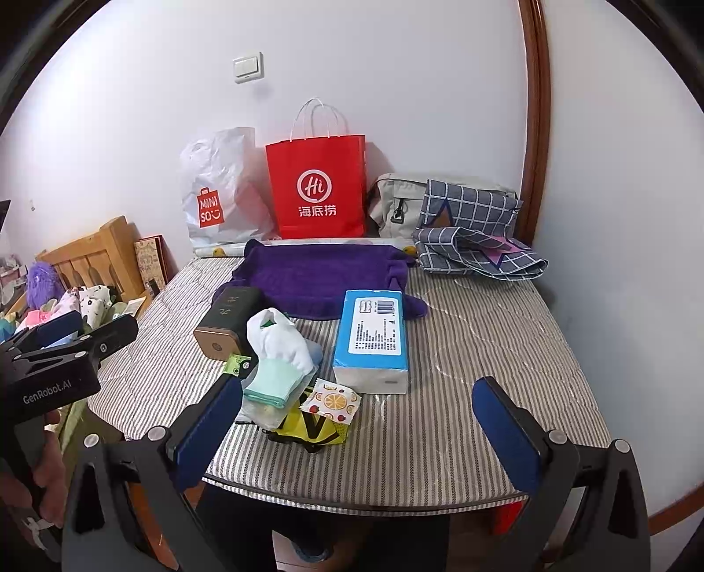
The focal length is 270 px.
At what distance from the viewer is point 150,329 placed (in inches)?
17.57

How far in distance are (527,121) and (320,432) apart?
0.889 meters

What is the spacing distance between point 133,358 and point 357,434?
442mm

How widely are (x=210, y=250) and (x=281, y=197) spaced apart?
9.65 inches

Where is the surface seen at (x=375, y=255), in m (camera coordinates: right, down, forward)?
(0.038, -0.097, 0.597)

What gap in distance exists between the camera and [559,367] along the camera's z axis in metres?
0.351

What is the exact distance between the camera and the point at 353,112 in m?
0.595

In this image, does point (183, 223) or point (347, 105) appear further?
point (183, 223)

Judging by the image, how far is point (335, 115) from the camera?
0.601 metres

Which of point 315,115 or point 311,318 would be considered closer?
point 311,318

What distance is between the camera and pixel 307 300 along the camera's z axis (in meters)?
0.451

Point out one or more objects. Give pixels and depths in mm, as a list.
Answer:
- fruit-print packet (330, 403): 298 mm
- mint-green cuff (274, 378): 313 mm
- purple towel (321, 273): 577 mm
- blue tissue pack (374, 339): 342 mm
- grey bag (396, 203): 634 mm

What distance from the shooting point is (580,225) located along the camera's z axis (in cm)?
46.1

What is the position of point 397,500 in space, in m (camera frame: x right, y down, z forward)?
(0.043, 0.216, 0.231)

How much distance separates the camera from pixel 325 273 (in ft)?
1.891

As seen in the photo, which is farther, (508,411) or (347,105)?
(347,105)

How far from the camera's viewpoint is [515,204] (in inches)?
22.34

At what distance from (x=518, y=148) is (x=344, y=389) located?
0.784 meters
